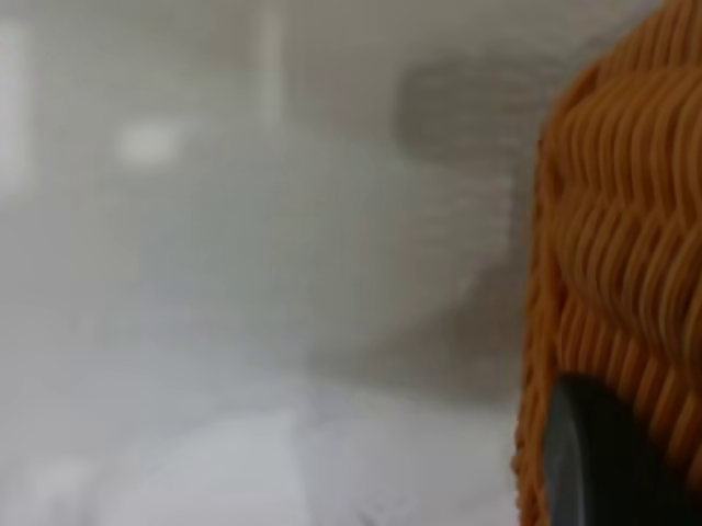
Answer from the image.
Which has the larger distance to the camera, the spot at (459, 203) or the spot at (258, 72)?
spot at (459, 203)
Which has the larger distance to the camera, the spot at (504, 499) or the spot at (265, 244)?
spot at (504, 499)
Which has the larger distance to the camera, the spot at (205, 238) or the spot at (417, 252)?
spot at (417, 252)
Estimate depth: the spot at (659, 439). [cm] Number only.
10.3
Quick check: how far is the spot at (659, 439) from the spot at (265, 244), in cm? Number only.
10.4
